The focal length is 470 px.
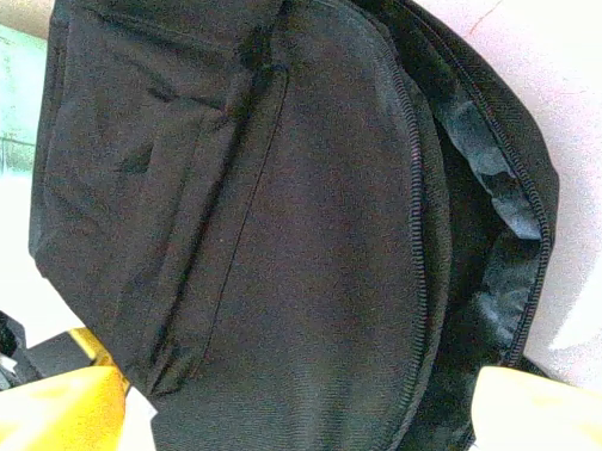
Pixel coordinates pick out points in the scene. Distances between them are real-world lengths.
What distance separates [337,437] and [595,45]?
22.9cm

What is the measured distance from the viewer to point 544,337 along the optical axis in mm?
237

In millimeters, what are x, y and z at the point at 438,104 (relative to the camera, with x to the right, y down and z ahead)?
(64, -56, 219)

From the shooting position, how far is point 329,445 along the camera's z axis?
0.227 meters

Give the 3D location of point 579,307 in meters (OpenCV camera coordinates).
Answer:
(0.135, 0.040, 0.228)

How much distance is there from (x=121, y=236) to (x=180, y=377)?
107 mm

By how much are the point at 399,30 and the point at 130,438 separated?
43.2 centimetres

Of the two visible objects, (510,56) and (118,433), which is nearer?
(118,433)

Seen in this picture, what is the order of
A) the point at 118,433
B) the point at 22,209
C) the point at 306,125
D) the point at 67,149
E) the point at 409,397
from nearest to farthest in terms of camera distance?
the point at 118,433 < the point at 409,397 < the point at 306,125 < the point at 67,149 < the point at 22,209

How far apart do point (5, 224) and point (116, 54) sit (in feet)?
1.114

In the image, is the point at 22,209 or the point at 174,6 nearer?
the point at 174,6

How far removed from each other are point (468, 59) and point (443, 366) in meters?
0.136

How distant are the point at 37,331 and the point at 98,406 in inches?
23.72

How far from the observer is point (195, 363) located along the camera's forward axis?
297 mm

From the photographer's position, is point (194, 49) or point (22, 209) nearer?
point (194, 49)

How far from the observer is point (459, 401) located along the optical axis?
0.668 feet

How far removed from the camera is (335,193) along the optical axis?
24.0cm

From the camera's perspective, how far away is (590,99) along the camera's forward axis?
0.231 metres

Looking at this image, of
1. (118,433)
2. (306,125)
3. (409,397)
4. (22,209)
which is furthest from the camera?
(22,209)

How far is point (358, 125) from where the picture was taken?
0.233m

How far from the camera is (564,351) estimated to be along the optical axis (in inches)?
9.08

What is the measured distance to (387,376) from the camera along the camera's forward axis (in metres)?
0.209

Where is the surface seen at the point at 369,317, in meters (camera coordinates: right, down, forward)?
(0.032, 0.043, 0.221)
